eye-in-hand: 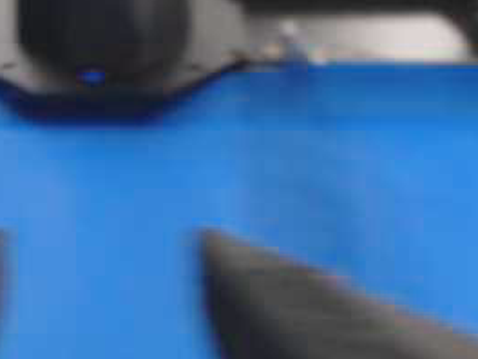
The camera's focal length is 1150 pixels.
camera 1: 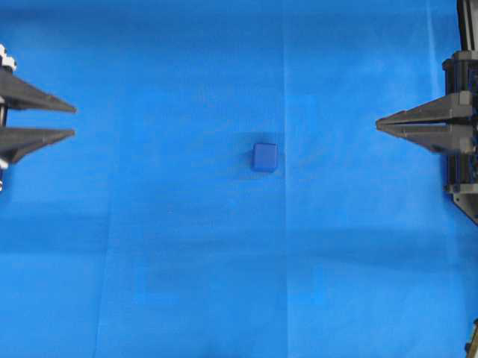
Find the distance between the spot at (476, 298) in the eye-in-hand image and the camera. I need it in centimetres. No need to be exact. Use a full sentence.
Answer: The camera is separated from the spot at (476, 298) in the eye-in-hand image by 65 centimeters.
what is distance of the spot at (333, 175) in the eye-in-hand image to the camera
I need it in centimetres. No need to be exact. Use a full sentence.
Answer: Along the camera's viewing axis, the spot at (333, 175) in the eye-in-hand image is 74 centimeters out.
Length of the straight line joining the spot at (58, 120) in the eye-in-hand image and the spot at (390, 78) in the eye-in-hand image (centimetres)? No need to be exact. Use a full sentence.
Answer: The 3D distance between the spot at (58, 120) in the eye-in-hand image and the spot at (390, 78) in the eye-in-hand image comes to 23 centimeters.
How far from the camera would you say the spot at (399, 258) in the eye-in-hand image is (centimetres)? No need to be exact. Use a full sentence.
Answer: The camera sees the spot at (399, 258) in the eye-in-hand image at a depth of 67 centimeters.
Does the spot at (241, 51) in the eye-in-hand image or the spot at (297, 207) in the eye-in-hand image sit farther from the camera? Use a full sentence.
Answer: Of the two, the spot at (241, 51) in the eye-in-hand image and the spot at (297, 207) in the eye-in-hand image, the farther is the spot at (241, 51) in the eye-in-hand image.
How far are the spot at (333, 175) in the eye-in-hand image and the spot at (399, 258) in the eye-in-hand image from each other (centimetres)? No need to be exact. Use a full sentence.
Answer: The actual distance between the spot at (333, 175) in the eye-in-hand image and the spot at (399, 258) in the eye-in-hand image is close to 9 centimeters.
